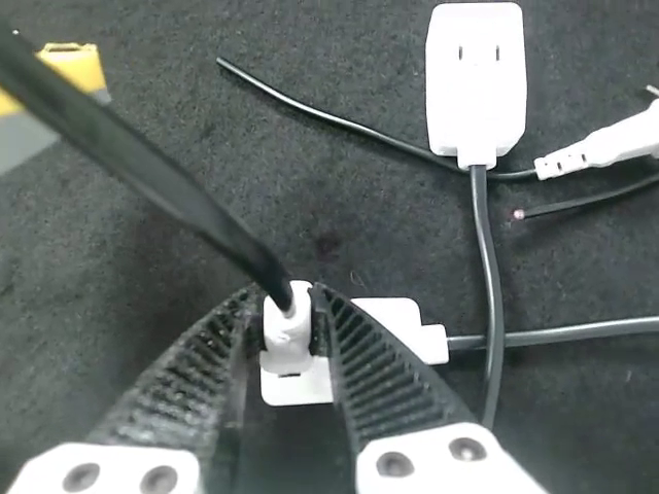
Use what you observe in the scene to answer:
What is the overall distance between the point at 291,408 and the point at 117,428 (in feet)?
0.260

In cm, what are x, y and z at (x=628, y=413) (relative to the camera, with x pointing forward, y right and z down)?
(14.1, 9.2, 5.2)

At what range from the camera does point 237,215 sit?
17.1 cm

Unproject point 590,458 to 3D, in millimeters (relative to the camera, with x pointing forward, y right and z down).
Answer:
(139, 80, 65)

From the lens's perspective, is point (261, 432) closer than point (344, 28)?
Yes

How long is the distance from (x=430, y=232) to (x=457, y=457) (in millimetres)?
93

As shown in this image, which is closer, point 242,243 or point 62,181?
point 242,243

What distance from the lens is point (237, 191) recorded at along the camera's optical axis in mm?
173

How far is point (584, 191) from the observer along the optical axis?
15.6 centimetres

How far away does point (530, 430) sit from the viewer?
0.143 metres

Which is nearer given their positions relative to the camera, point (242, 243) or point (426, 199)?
point (242, 243)

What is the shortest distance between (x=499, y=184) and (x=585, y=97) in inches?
1.72

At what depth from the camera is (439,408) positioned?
88 millimetres

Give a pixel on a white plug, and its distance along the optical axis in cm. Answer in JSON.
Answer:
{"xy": [285, 336], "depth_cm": 11.9}

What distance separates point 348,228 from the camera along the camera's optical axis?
0.164m

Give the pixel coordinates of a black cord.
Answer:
(134, 153)

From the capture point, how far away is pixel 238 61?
185 millimetres

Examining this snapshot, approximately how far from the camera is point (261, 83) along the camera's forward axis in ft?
0.588

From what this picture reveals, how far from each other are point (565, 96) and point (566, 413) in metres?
0.106
